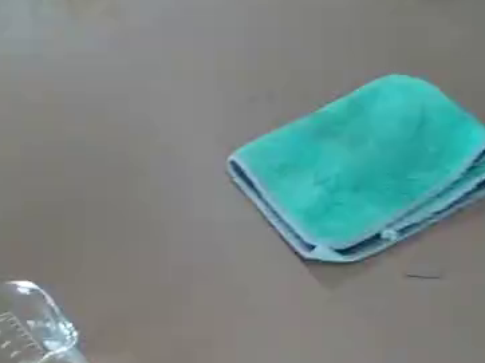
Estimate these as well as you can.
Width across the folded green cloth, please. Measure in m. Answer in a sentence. The span of the folded green cloth from edge to edge is 0.147 meters.
